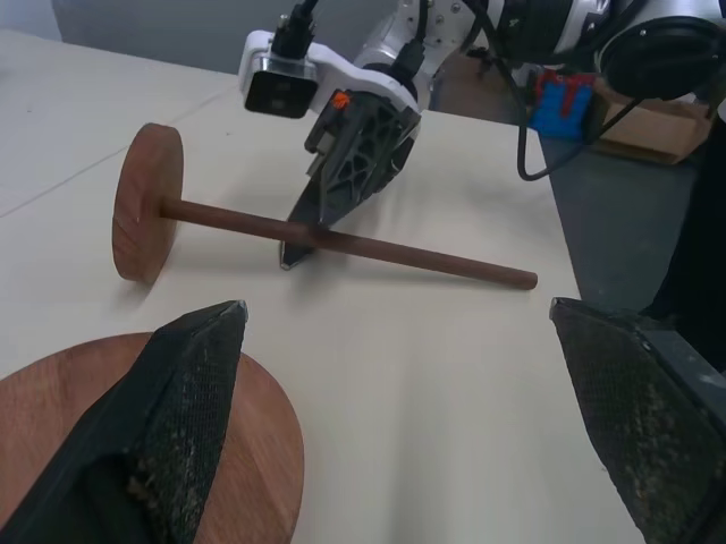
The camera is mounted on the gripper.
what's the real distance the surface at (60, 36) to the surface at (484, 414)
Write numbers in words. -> Nine hundred thirty-one millimetres
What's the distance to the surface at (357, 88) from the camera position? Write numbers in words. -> Two hundred sixty-eight millimetres
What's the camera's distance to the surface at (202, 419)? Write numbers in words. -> Seventy-four millimetres
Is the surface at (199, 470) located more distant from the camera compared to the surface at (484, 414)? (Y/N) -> N
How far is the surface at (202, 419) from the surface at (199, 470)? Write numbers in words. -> Eight millimetres
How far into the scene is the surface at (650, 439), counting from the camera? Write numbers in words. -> Sixty-eight millimetres
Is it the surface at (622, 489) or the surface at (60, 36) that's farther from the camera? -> The surface at (60, 36)
